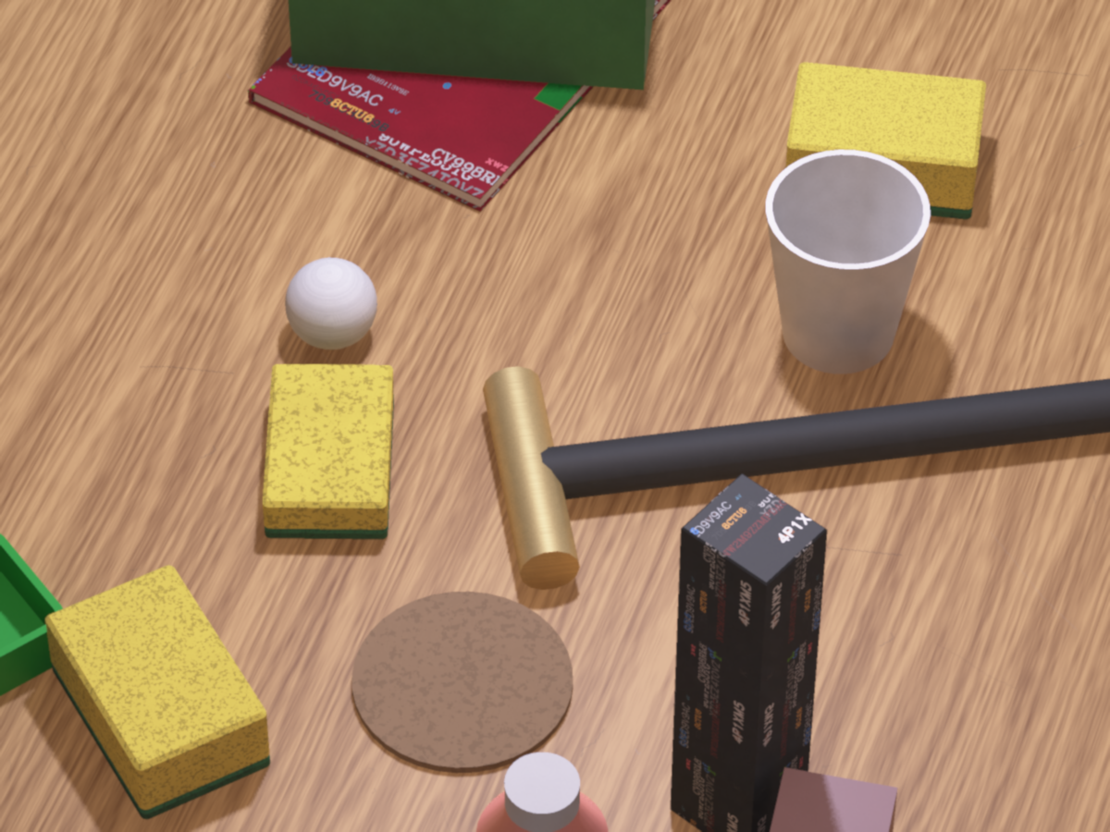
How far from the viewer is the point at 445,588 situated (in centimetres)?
193.2

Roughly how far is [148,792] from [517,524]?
0.699ft

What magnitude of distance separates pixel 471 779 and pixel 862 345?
0.292 meters

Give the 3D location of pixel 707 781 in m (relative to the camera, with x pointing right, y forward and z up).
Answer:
(0.064, 1.816, -0.153)

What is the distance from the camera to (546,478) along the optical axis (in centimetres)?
194.1

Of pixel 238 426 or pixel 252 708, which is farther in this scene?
pixel 238 426

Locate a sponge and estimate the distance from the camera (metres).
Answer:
[328,452], 1.951 metres

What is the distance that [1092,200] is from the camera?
6.854 feet

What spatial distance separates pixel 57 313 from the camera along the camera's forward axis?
6.691 feet

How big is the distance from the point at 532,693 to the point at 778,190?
0.873 ft

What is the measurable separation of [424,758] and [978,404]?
0.310 m

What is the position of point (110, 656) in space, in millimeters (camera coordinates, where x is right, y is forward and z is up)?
(-190, 1859, -103)

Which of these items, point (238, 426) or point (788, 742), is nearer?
point (788, 742)

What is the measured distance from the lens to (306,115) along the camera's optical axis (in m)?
2.112

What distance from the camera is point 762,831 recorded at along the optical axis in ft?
5.990

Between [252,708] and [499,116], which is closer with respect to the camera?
[252,708]

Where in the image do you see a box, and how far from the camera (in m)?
(744, 656), 1.734 m

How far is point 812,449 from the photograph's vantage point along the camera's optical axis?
195.9cm

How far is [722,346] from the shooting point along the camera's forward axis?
6.651 feet
